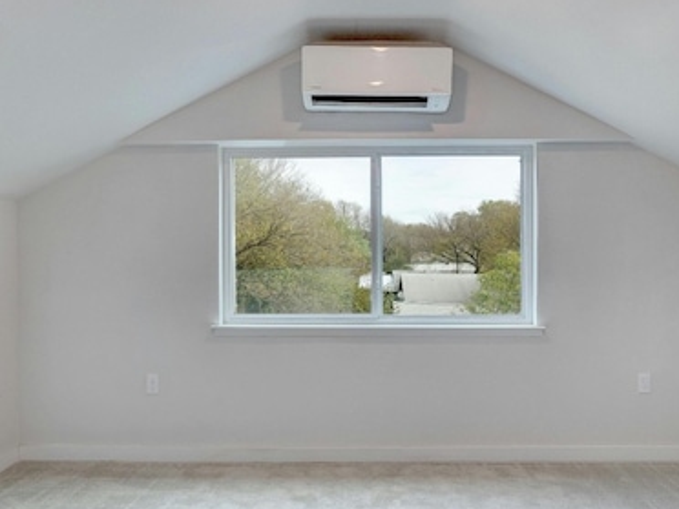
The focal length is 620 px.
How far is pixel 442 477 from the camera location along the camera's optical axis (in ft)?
10.3

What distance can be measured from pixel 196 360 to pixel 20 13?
2.05 metres

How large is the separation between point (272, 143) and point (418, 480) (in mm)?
1952

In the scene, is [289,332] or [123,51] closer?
[123,51]

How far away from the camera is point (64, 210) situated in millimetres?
3542

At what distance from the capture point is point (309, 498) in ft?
9.49

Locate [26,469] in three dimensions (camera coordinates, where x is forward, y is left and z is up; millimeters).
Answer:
(3354, 1656, -1144)

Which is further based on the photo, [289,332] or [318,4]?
[289,332]

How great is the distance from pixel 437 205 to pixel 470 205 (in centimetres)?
19

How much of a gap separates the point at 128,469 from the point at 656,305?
9.84 ft

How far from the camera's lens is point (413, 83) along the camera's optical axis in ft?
9.64

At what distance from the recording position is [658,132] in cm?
301

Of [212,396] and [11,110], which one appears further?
[212,396]

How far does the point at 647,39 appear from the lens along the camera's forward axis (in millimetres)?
2245

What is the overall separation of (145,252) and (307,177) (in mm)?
1008

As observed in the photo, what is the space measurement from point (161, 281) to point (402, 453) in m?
1.65

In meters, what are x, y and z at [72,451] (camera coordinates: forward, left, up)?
(3.51, 1.48, -1.10)

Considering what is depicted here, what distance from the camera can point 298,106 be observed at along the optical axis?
10.9 ft

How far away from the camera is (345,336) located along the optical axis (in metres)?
3.48

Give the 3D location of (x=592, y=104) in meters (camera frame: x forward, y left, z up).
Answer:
(3.08, -1.27, 0.75)

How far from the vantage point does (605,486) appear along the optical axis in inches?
117
